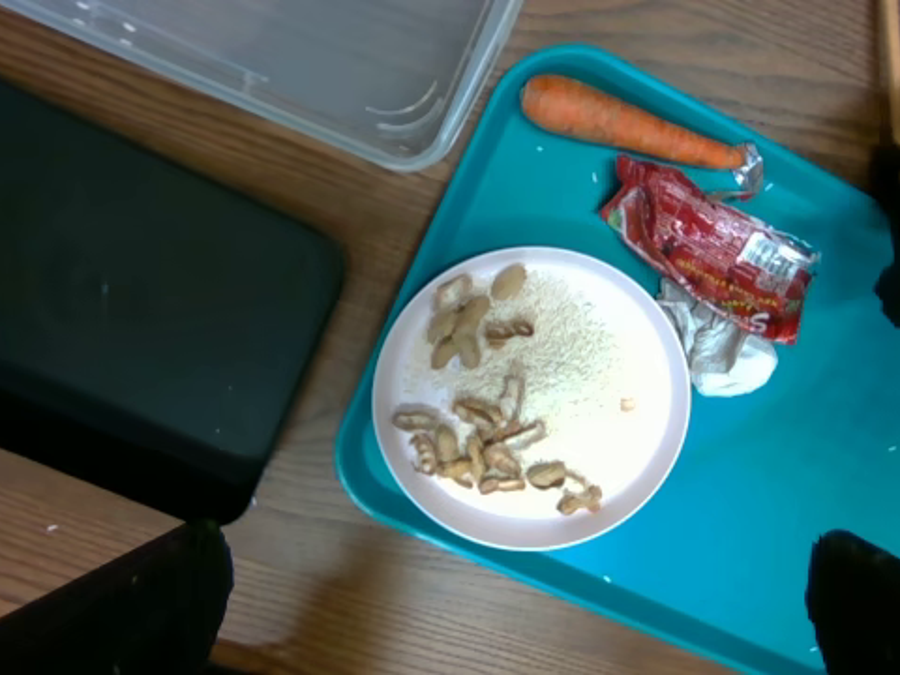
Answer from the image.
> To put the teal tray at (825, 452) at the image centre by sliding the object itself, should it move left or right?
Left.
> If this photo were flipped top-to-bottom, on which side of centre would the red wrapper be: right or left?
Right.
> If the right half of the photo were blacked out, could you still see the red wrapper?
No.
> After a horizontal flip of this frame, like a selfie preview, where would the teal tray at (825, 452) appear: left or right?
Left.
